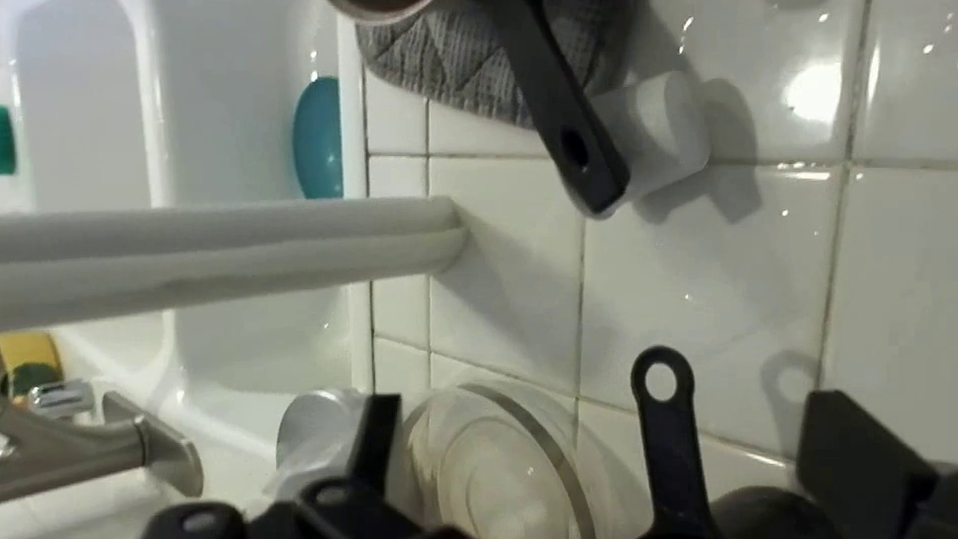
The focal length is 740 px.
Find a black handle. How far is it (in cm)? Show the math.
Position in the image: (670, 439)
Opposite edges: (644, 448), (698, 440)
Size in pixels = √((698 − 644)² + (448 − 440)²) = 55 px
Physical size ≈ 2.0 cm
Distance from the camera = focal length × physical size ÷ size in pixels = 740 × 2.0 ÷ 55 = 26.9 cm
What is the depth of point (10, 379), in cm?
104.8
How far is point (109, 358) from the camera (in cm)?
93.5
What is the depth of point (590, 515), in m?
0.340
